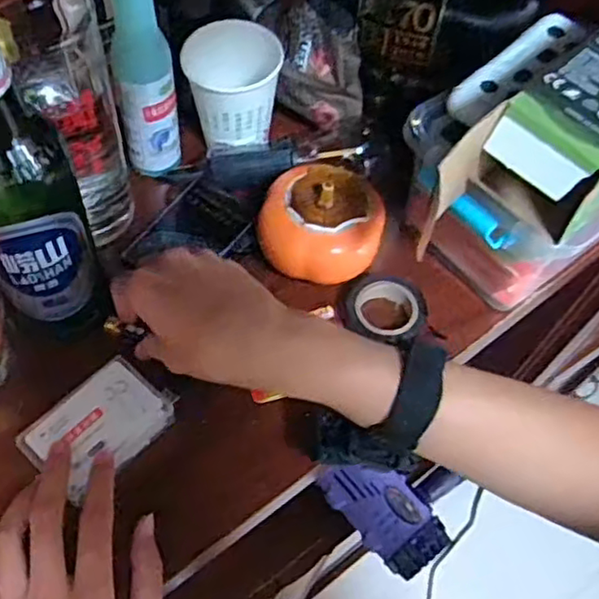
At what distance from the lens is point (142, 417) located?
0.399 meters

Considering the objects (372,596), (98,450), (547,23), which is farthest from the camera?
(372,596)

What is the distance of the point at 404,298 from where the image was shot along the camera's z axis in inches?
18.89

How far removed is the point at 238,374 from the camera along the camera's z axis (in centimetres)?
34.1

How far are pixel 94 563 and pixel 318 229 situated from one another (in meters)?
0.253

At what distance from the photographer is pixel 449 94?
1.489 ft

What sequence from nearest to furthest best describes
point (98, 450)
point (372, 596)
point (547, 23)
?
point (98, 450)
point (547, 23)
point (372, 596)

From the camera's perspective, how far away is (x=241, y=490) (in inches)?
16.49

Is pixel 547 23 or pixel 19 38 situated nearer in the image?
pixel 19 38

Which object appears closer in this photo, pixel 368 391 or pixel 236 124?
pixel 368 391

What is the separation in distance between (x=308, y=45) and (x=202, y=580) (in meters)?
0.575

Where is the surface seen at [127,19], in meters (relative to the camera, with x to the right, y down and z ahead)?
(-0.116, -0.186, 0.445)

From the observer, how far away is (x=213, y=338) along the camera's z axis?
1.112 feet

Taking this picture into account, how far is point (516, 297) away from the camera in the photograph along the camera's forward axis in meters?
0.486

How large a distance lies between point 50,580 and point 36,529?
0.028m

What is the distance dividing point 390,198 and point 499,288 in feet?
0.389

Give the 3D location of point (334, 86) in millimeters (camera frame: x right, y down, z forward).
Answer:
(25, -163, 520)

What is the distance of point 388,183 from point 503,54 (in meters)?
0.123

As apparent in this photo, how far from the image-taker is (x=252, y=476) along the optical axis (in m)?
0.424

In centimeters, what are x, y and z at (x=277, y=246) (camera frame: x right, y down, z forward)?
(-1.7, -3.6, 46.3)

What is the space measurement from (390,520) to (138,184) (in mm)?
450

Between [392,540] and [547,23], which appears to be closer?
[547,23]

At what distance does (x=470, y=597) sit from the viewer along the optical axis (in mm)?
1263
